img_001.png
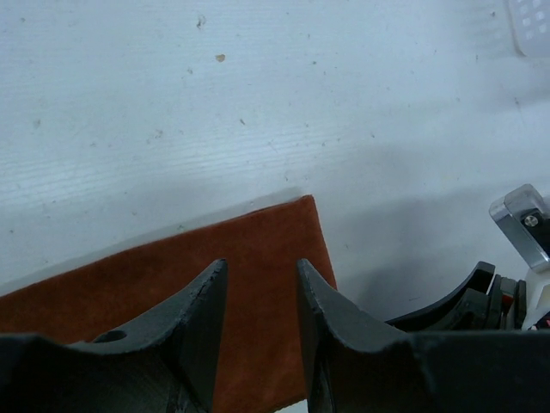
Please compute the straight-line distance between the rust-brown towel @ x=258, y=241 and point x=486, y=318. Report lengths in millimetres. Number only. 145
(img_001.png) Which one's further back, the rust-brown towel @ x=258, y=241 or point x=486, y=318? rust-brown towel @ x=258, y=241
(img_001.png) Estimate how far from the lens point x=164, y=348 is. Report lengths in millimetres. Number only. 63
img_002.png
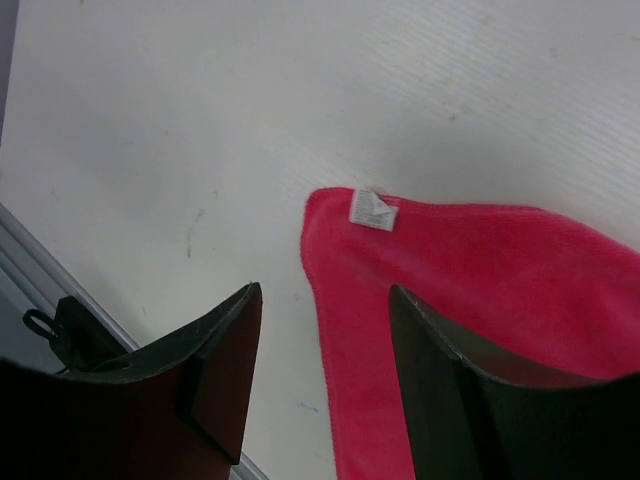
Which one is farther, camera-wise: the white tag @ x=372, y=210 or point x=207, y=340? white tag @ x=372, y=210
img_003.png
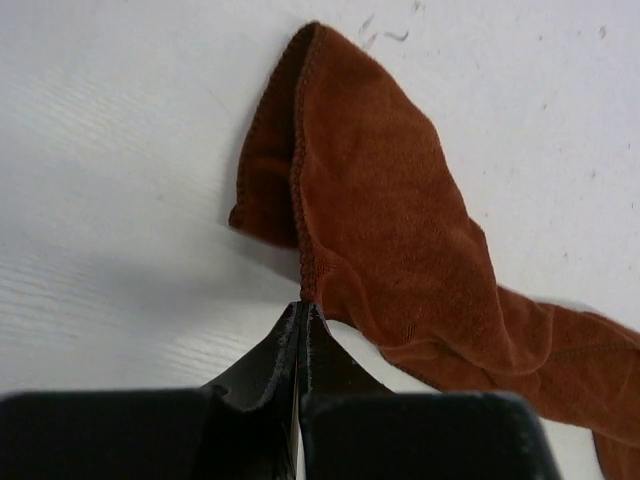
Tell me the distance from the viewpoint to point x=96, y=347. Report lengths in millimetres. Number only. 175
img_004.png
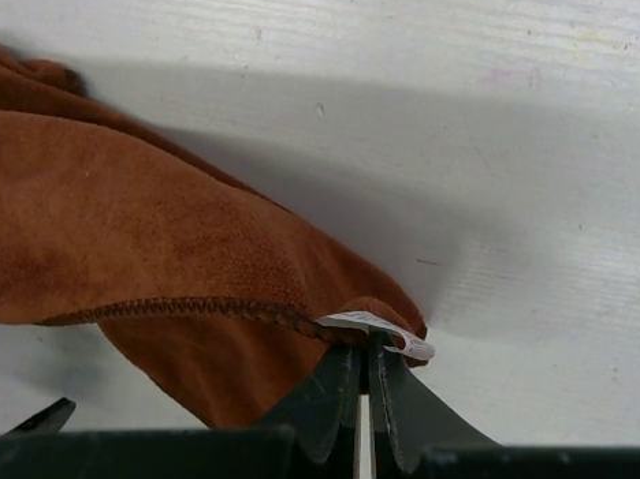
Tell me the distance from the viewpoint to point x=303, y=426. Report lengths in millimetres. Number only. 81
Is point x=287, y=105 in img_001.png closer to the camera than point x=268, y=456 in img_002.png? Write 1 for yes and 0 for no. 1
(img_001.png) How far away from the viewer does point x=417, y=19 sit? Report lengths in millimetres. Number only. 278
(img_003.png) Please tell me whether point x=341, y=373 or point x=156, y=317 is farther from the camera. point x=156, y=317
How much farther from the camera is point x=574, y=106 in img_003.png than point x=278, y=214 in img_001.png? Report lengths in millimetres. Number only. 43
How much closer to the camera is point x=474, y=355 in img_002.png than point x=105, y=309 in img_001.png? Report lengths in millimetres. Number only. 133
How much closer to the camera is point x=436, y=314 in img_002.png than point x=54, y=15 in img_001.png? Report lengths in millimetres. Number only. 98
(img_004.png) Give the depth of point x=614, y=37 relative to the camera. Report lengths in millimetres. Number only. 192
